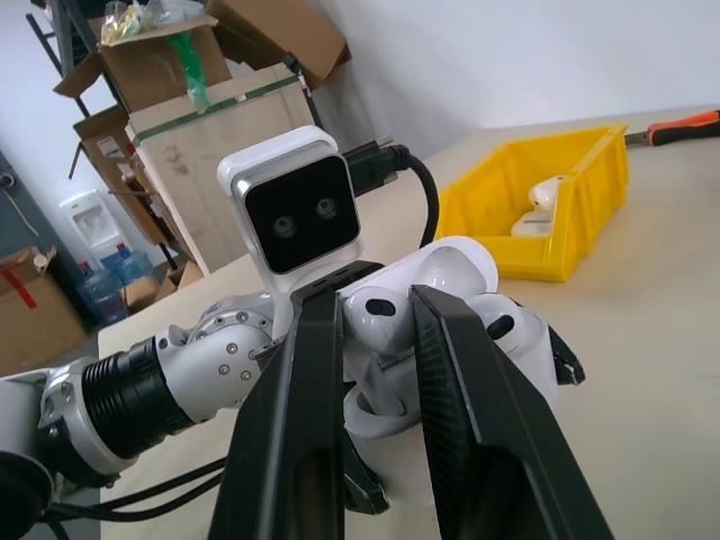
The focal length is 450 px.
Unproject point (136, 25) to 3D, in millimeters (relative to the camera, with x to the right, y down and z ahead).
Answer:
(-454, -509, 920)

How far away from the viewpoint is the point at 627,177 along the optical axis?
0.410 m

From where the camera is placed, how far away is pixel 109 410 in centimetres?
22.0

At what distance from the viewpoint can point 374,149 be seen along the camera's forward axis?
191 mm

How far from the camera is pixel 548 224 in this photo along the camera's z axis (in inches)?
15.78

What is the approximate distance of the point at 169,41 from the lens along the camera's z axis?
981 mm

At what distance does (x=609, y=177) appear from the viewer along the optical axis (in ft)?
1.289

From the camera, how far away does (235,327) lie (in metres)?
0.236

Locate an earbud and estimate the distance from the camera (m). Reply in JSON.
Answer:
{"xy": [388, 317], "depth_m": 0.094}

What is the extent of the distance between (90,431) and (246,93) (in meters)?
0.849

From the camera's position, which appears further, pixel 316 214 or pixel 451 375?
pixel 316 214

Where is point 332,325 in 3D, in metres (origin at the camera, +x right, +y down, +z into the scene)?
(-0.004, 0.010, 0.076)

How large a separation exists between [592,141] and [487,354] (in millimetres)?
442

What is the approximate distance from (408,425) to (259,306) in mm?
159

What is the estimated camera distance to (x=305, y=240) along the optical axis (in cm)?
17.1

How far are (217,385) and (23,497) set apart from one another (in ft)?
0.319

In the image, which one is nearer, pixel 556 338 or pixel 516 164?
pixel 556 338

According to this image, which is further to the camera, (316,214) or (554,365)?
(316,214)
